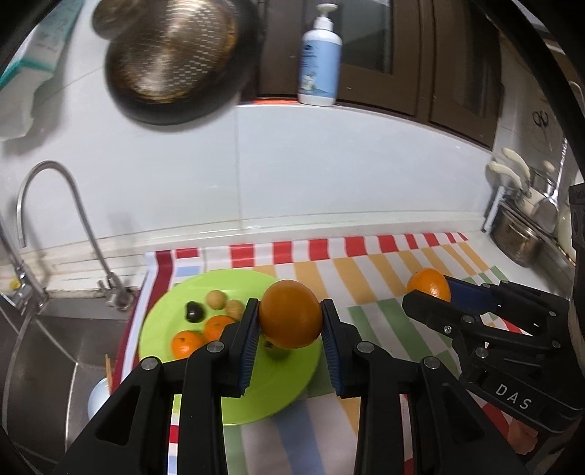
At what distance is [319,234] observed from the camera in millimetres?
397

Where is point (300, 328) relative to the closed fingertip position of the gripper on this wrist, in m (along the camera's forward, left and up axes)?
(-0.034, -0.005, -0.002)

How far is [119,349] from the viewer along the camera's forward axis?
0.696ft

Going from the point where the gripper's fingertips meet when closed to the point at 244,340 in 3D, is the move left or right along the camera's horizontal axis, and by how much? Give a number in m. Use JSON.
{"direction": "left", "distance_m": 0.018}

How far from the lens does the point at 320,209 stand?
388mm

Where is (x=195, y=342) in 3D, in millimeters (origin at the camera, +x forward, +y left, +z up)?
(209, 101, -100)

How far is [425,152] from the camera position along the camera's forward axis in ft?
1.165

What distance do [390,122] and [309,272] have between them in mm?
291

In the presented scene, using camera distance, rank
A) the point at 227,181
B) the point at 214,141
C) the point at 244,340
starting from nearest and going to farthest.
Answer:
the point at 244,340
the point at 214,141
the point at 227,181

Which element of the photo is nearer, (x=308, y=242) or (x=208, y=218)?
(x=208, y=218)

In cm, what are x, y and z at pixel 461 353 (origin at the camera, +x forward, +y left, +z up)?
(7.9, -8.6, -5.3)

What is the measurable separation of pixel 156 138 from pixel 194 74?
0.113 meters

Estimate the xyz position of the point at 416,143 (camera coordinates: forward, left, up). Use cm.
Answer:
(34.0, -24.0, 19.8)

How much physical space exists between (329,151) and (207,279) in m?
0.269

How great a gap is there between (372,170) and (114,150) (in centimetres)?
42.8

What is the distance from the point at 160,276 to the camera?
332 mm

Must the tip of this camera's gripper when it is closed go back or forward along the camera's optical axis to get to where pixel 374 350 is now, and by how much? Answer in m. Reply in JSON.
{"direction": "back", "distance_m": 0.057}

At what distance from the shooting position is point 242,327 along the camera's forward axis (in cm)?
9.1

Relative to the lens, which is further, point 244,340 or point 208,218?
point 208,218

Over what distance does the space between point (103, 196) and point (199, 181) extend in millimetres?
180

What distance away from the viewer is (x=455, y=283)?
12.9 centimetres

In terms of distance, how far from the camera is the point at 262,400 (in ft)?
0.598

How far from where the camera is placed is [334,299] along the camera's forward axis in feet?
1.029

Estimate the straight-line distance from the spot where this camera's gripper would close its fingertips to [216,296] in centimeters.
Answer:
17.5

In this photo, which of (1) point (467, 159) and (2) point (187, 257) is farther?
(1) point (467, 159)

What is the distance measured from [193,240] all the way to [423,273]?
0.332 meters

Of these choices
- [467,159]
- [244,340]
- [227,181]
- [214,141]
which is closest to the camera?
[244,340]
